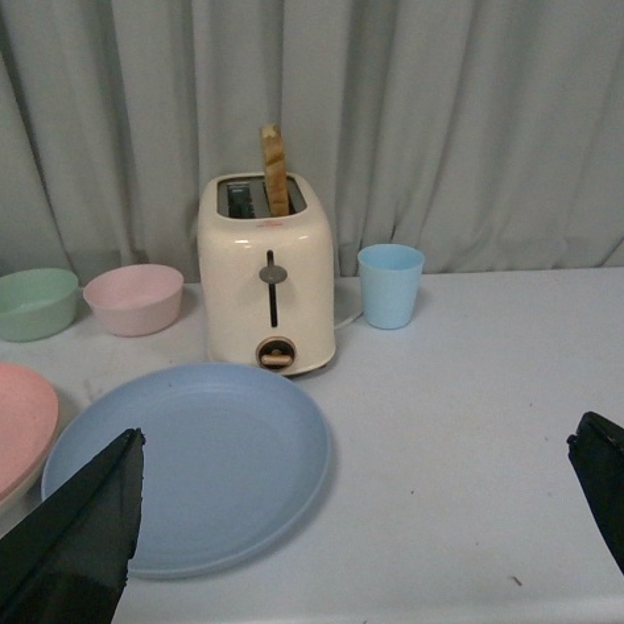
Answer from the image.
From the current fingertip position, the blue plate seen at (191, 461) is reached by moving 10 cm left, 26 cm down and 25 cm forward.
